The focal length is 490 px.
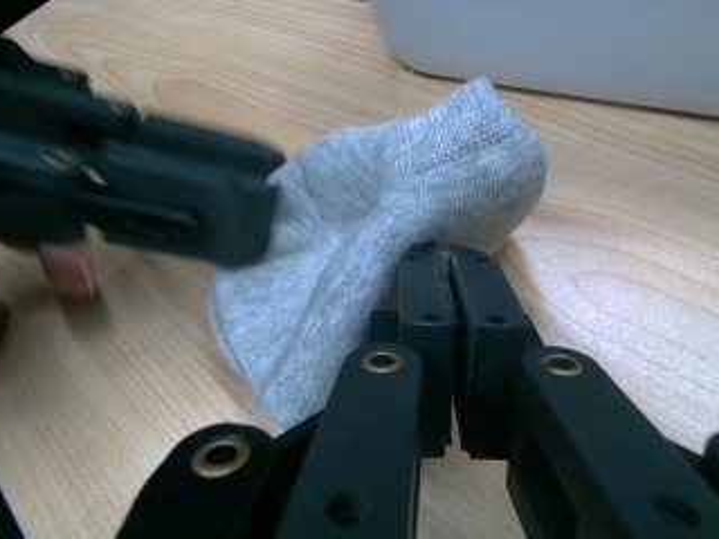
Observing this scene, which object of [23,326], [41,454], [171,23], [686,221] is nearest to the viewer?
[686,221]

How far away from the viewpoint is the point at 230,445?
61 mm

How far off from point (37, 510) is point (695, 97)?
0.709 feet

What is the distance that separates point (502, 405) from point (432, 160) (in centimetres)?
4.3

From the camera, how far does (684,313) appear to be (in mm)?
109

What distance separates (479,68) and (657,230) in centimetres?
8.4

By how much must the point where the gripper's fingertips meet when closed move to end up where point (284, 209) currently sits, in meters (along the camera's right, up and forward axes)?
(-0.038, 0.022, 0.015)

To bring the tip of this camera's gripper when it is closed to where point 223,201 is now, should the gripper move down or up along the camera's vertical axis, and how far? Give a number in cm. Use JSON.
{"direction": "up", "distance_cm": 2.3}

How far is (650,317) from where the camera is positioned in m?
0.112

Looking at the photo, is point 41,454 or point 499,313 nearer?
point 499,313

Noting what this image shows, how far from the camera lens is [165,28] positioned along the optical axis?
284mm

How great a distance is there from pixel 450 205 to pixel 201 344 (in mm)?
97

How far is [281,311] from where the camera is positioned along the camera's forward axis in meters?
0.104

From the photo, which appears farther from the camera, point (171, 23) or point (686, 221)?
point (171, 23)

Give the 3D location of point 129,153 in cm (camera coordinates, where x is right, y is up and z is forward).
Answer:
(-5.3, 2.7, 11.9)

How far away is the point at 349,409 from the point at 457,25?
141 mm

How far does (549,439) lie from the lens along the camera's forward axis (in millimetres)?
58

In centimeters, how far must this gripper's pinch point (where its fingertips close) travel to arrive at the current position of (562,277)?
3.8

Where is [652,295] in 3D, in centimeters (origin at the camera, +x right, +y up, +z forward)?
(7.2, -0.6, 11.4)

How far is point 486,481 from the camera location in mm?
105

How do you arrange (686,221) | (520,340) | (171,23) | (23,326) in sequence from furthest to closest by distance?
1. (171,23)
2. (23,326)
3. (686,221)
4. (520,340)

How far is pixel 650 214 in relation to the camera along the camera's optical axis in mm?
126

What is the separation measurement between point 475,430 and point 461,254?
0.032 meters

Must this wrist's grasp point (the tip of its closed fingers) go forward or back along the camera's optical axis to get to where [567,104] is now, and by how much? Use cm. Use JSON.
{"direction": "forward", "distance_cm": 4.6}

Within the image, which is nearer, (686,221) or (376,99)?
(686,221)

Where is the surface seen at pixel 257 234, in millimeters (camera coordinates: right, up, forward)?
(-25, 9, 124)

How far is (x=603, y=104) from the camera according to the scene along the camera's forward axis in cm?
15.2
